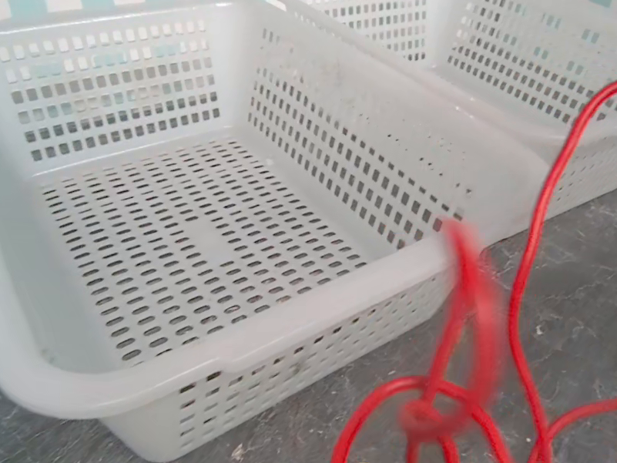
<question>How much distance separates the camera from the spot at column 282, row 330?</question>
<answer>17.4 cm</answer>
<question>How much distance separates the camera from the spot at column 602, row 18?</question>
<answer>49.1 cm</answer>
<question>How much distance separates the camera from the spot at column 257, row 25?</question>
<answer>46.4 cm</answer>
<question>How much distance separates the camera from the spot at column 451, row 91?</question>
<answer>33.6 cm</answer>
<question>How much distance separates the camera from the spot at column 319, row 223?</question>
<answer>39.3 cm</answer>
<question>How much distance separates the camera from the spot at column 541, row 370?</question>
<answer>30.1 cm</answer>
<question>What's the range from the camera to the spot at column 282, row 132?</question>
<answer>44.8 cm</answer>
